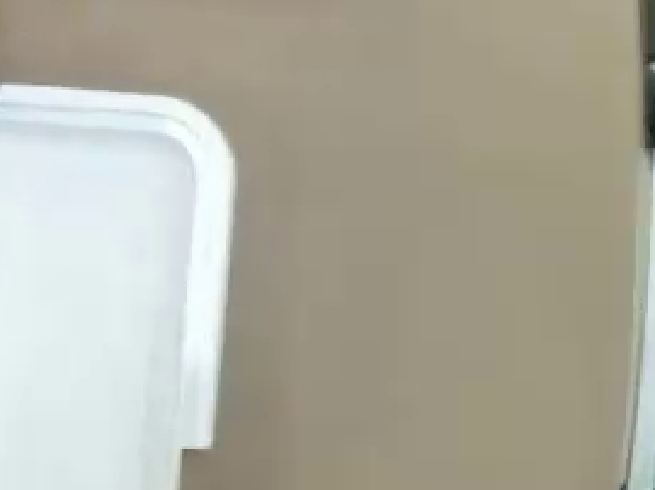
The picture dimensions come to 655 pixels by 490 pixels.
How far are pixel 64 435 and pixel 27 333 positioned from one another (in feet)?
0.19

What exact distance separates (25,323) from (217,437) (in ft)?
0.39

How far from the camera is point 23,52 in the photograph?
1.496 feet

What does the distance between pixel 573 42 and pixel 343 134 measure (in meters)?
0.16

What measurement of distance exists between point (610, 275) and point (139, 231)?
27.8 centimetres

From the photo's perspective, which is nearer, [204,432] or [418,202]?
[204,432]

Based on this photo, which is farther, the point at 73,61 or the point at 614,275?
the point at 614,275

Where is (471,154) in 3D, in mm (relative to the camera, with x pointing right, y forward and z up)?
(84, 503, 52)

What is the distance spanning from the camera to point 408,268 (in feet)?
1.61

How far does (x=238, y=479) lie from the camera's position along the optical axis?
0.46 metres

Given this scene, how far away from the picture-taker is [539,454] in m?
0.50

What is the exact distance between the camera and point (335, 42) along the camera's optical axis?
49.2 centimetres

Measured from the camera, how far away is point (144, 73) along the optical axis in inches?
18.45

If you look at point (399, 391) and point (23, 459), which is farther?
point (399, 391)

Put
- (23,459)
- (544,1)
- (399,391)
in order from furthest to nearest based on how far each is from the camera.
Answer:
(544,1)
(399,391)
(23,459)

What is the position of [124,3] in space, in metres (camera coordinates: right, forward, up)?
(-0.110, 0.470, 0.136)

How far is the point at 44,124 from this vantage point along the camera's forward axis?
1.431ft

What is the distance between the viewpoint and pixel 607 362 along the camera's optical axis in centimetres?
51.1

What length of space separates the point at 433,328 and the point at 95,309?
185 millimetres

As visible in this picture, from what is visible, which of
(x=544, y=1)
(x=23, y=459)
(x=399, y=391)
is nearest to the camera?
(x=23, y=459)

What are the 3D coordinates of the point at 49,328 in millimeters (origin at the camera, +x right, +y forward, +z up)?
(-144, 440, -44)

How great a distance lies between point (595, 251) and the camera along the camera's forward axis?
0.52 metres

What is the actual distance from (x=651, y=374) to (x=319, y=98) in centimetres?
37.6
